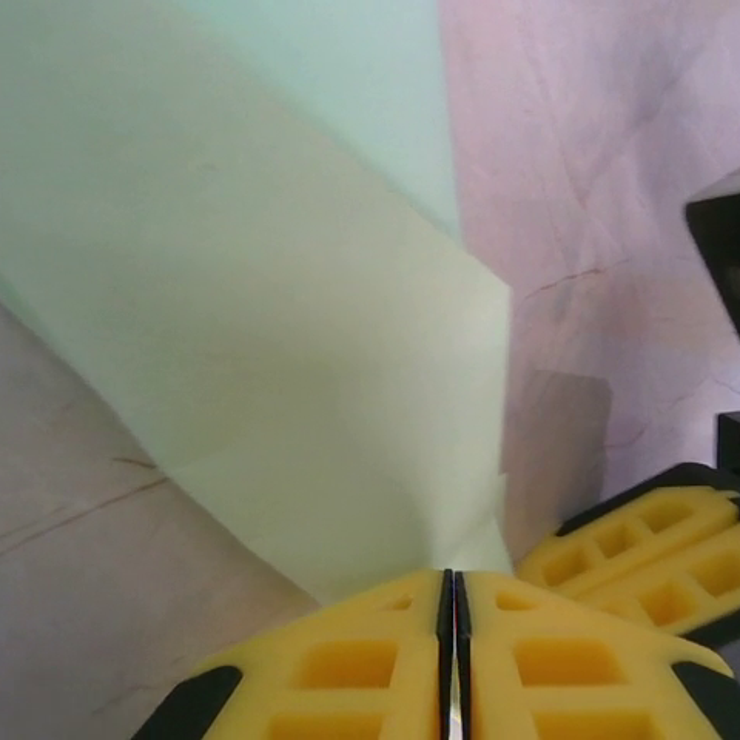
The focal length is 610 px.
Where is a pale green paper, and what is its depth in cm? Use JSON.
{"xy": [289, 335], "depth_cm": 7.9}
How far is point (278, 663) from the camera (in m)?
0.06
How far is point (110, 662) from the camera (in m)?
0.07
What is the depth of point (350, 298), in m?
0.09
